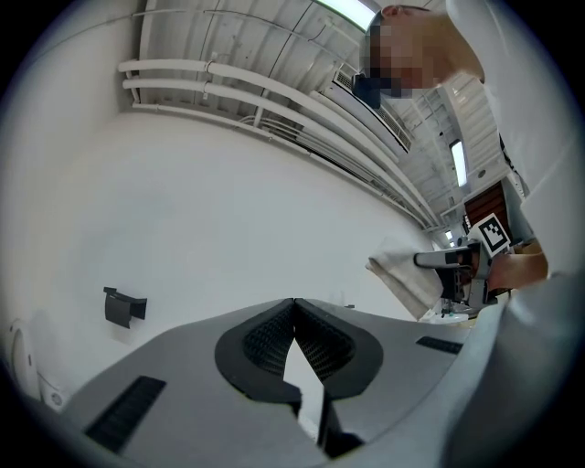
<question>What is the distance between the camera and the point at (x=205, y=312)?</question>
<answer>582 millimetres</answer>
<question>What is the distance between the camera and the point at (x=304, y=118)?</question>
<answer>1168 millimetres</answer>
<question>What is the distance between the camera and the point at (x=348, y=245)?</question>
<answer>1294 millimetres</answer>
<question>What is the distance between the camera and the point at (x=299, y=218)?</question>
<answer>1143 millimetres</answer>
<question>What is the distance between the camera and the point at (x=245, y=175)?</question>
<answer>1072 millimetres</answer>
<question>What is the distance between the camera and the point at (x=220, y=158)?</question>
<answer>1024 millimetres</answer>
